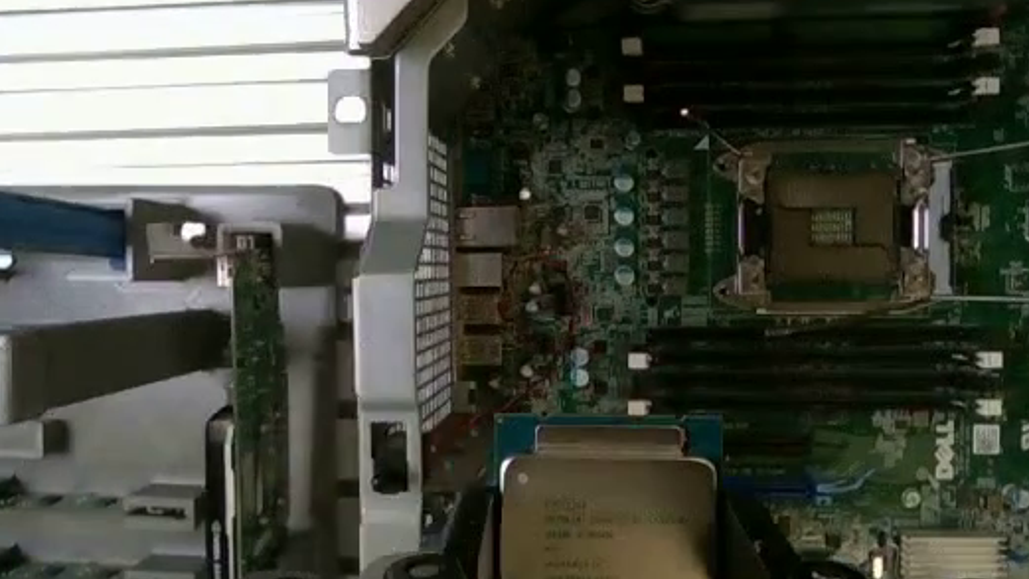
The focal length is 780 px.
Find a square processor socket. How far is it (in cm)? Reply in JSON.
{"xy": [832, 228], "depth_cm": 34.4}
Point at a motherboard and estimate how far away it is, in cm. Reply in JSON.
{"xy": [871, 242], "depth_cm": 34.2}
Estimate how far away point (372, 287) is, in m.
0.208
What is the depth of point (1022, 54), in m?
0.338
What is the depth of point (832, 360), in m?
0.347
